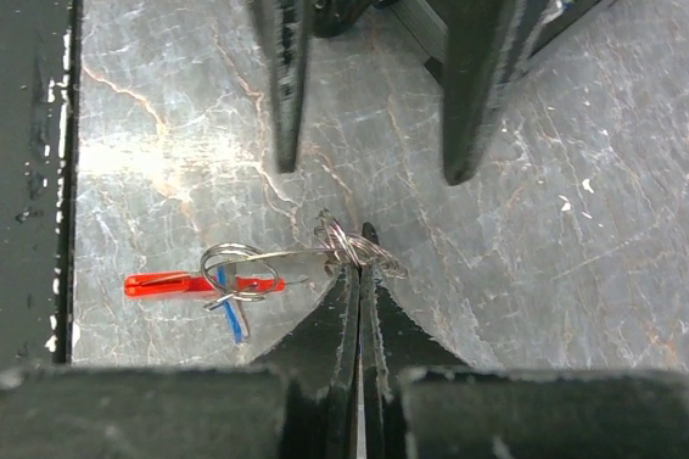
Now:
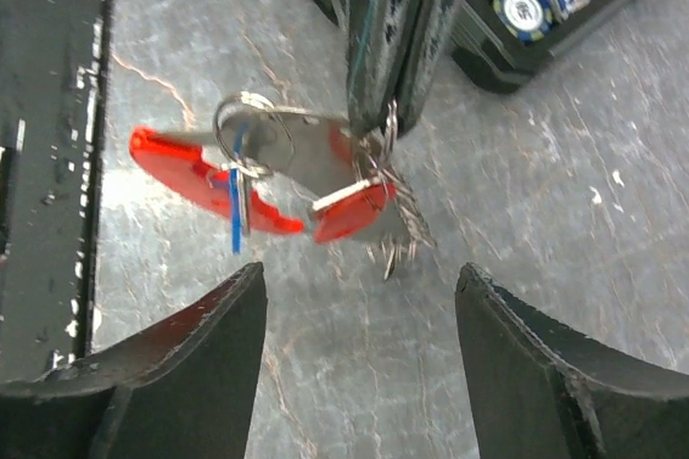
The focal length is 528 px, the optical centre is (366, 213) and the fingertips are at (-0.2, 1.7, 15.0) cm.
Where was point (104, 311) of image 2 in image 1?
[82, 326]
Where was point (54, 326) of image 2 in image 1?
[33, 342]
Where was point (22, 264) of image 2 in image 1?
out of view
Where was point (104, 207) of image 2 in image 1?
[79, 223]
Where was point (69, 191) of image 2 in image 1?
[44, 208]
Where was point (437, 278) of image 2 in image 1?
[408, 288]
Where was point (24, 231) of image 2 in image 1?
[0, 249]
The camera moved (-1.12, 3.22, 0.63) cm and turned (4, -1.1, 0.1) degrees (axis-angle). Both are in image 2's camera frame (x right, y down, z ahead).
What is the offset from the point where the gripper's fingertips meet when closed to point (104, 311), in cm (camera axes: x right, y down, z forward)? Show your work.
Match in image 1: (82, 326)
Lens distortion: small
Corrected for the turn = (82, 326) rotated by (-4, 1.1, -0.1) degrees = (90, 364)
Disparity in y = 364 - 311 = 53 px
Pixels from centre = 364 - 213 = 151 px
Depth = (focal length * move down - pixels from centre * move ahead) / disparity = (528 * 3.22 - 151 * 0.63) / 53 = (1700.16 - 95.13) / 53 = 1605.03 / 53 = 30.3 cm
Right of the camera = (x - centre x) * depth / focal length = (104 - 366) * 30.3 / 528 = -15.0 cm
Down from the camera = (y - centre y) * depth / focal length = (311 - 213) * 30.3 / 528 = 5.6 cm
Offset = (right, down, depth) - fingertips = (-15.0, 5.6, 30.3) - (-0.2, 1.7, 15.0) = (-14.8, 3.9, 15.3) cm
Between the fingers? no
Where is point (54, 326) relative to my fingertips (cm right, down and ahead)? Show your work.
Match in image 1: (33, 342)
Lens distortion: small
Corrected for the turn = (33, 342) rotated by (-4, 1.1, -0.1) degrees = (41, 381)
Disparity in y = 381 - 326 = 55 px
Pixels from centre = 381 - 213 = 168 px
Depth = (focal length * move down - pixels from centre * move ahead) / disparity = (528 * 3.22 - 168 * 0.63) / 55 = (1700.16 - 105.84) / 55 = 1594.32 / 55 = 29.0 cm
Right of the camera: about -17.4 cm
Down from the camera: about 6.3 cm
Offset = (right, down, depth) - fingertips = (-17.4, 6.3, 29.0) - (-0.2, 1.7, 15.0) = (-17.2, 4.6, 14.0) cm
Between the fingers? no
